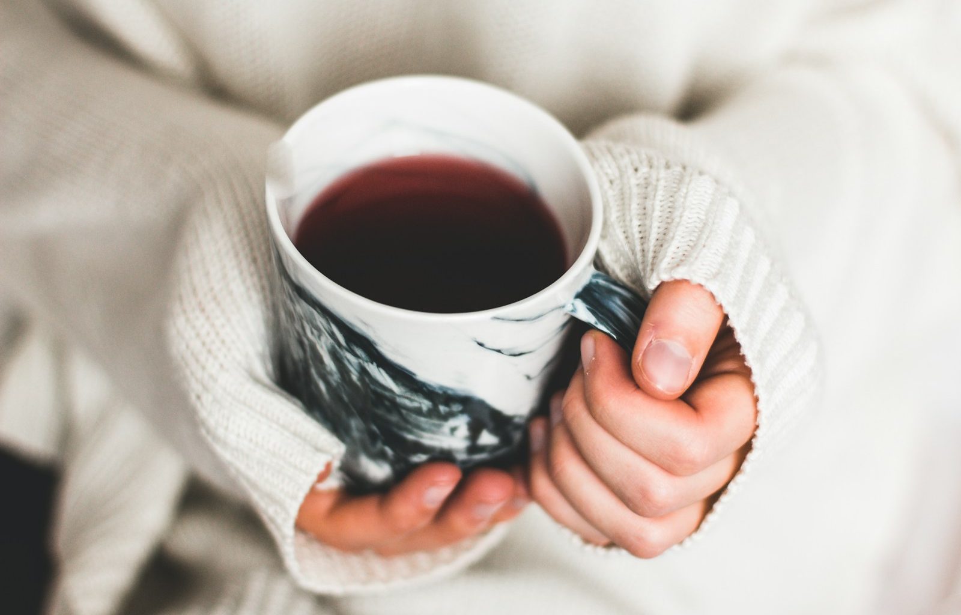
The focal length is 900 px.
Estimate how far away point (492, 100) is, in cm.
25.7
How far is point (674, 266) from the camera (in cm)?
23.2
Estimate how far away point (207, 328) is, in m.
0.266
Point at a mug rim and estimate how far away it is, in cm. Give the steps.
Location: (447, 316)
Edges: (268, 206), (600, 201)
Size in pixels = sqrt((600 - 268)**2 + (206 - 201)**2) = 332 px
Actual size ~ 8.1 cm
Distance = focal length * actual size / size in pixels = 900 * 8.1 / 332 = 22.0 cm
